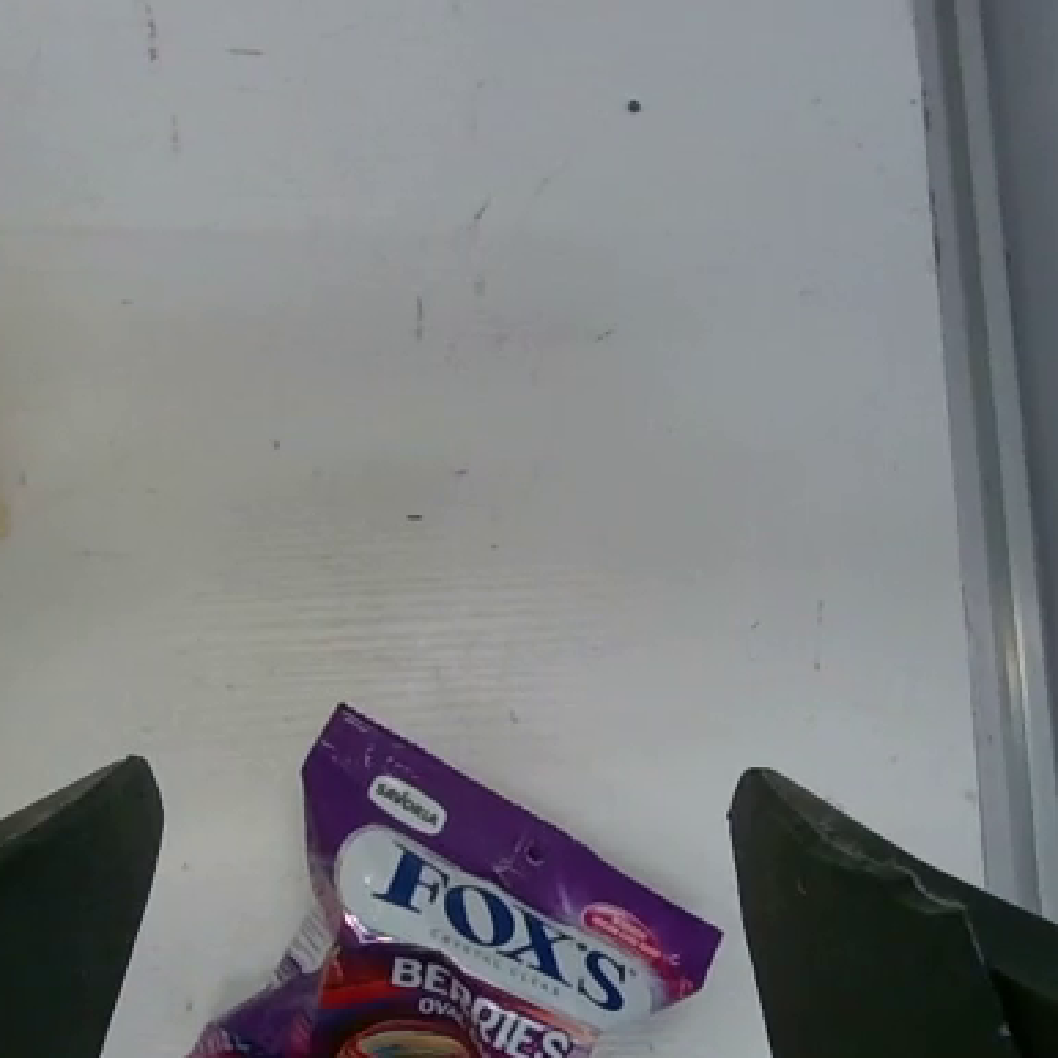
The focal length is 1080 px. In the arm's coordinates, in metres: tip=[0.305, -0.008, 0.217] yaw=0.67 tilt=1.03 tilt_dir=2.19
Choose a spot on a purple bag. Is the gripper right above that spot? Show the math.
Purple bag: pixel (464, 1053)
Where the gripper would land: (417, 809)
Gap right in the image: about 0.014 m
Gap up in the image: about -0.066 m
Image right, in the arm's axes = (cos(yaw), sin(yaw)) = (cos(0.67), sin(0.67)) = (0.784, 0.621)
Image up, in the arm's axes = (-sin(yaw), cos(yaw)) = (-0.621, 0.784)
Move = gap right * image right + gap up * image up = 0.014 * (0.784, 0.621) + (-0.066) * (-0.621, 0.784) = (0.052, -0.043) m
New position = tip + move = (0.305, -0.008) + (0.052, -0.043) = (0.357, -0.051) m
Distance to move = sqrt(0.052^2 + (-0.043)^2) = 0.067 m
Lined up (within 0.02 m)? 0.067 >= 0.02, so no
